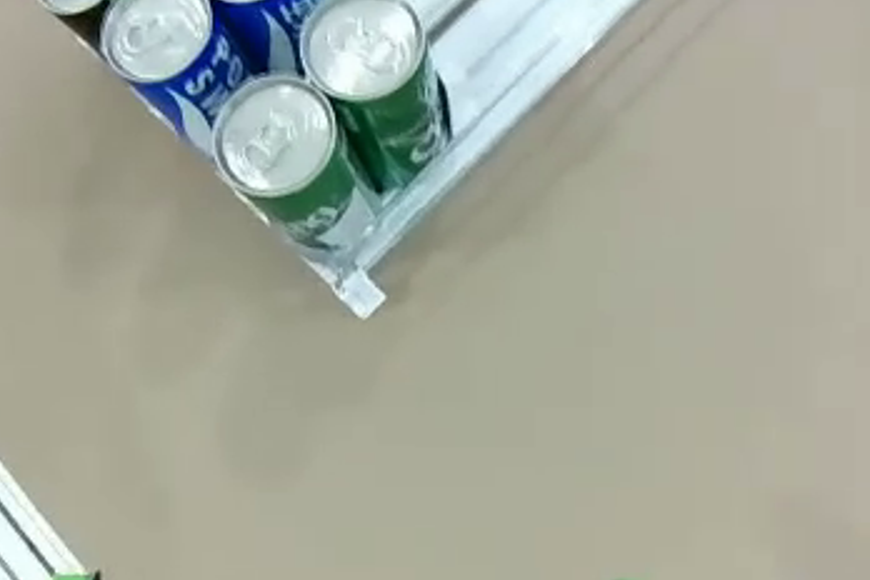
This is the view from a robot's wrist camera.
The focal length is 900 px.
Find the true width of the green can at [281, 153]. 0.048 m or so.
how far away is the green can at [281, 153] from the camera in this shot Roughly 0.357 m.
